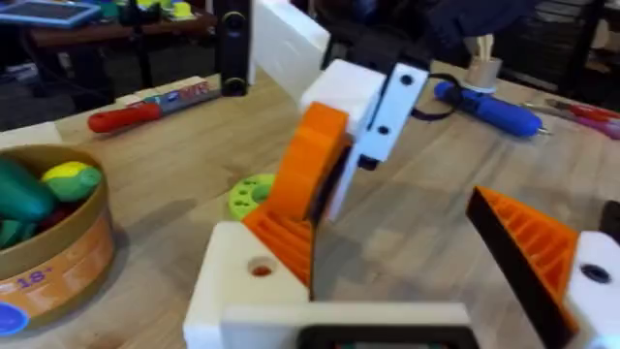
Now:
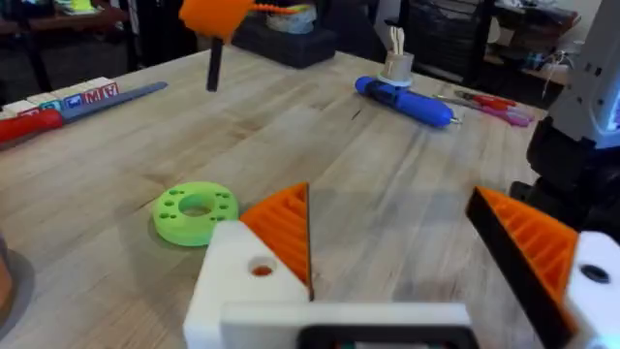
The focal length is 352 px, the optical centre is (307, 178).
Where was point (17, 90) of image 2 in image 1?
[123, 86]
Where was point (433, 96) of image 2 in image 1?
[520, 104]
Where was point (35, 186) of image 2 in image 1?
[135, 169]
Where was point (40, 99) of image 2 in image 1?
[144, 94]
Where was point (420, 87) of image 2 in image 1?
[507, 94]
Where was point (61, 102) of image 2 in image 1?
[161, 97]
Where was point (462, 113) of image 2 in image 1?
[552, 124]
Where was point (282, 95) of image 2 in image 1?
hidden
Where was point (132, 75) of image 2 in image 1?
[218, 75]
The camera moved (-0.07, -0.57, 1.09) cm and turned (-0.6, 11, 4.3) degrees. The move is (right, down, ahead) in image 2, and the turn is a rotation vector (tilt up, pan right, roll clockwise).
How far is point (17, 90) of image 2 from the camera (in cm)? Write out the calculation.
Match in image 1: (123, 86)
Lens distortion: small
Without the rotation = (123, 86) rotated by (0.6, -11, -4.3) degrees = (17, 88)
Parallax in y = 88 - 90 = -2 px, too small to triangulate
Depth: about 235.9 cm
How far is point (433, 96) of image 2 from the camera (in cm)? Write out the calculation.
Match in image 1: (520, 104)
Lens distortion: small
Without the rotation = (520, 104) rotated by (0.6, -11, -4.3) degrees = (431, 95)
Parallax in x = 431 - 433 = -2 px, too small to triangulate
Depth: about 78.8 cm
